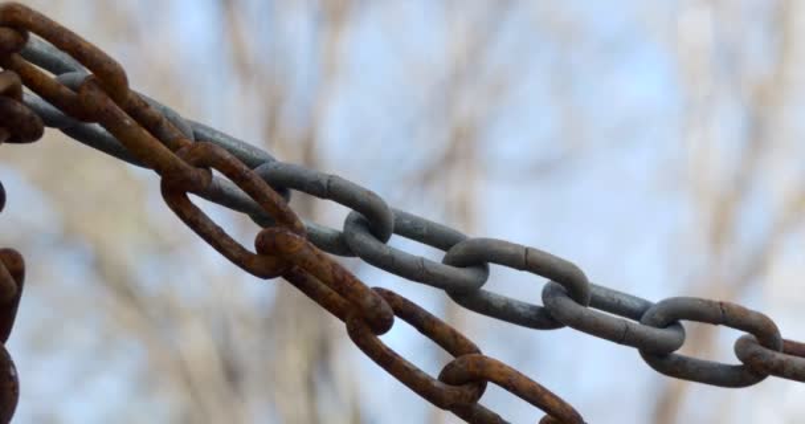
Can you estimate how far the point at <636, 331> is from the gray metal link at <518, 263>?

3.9 cm.

Where along the depth axis is the point at <352, 293>, counting from the camera?

43.6 cm.

How much distance separates the camera from the gray metal link at <518, 263>?

45.5 cm.

What is the distance between the camera and the point at <474, 361>?

44.6 cm.

Camera distance of the point at <84, 65>?

42.9 cm.

